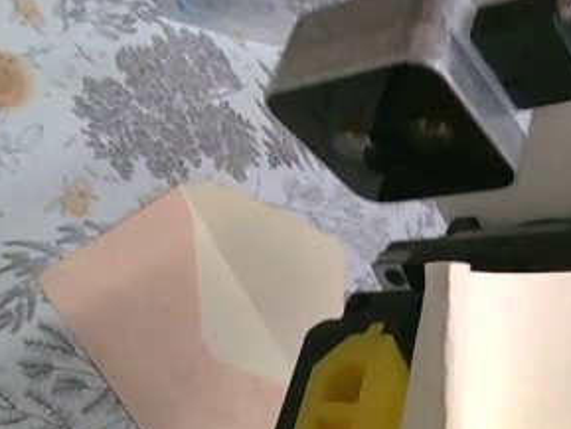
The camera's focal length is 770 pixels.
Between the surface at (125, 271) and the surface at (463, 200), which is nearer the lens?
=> the surface at (463, 200)
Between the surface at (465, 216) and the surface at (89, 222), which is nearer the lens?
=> the surface at (465, 216)
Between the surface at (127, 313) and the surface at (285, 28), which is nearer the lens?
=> the surface at (127, 313)
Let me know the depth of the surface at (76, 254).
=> 38.1cm
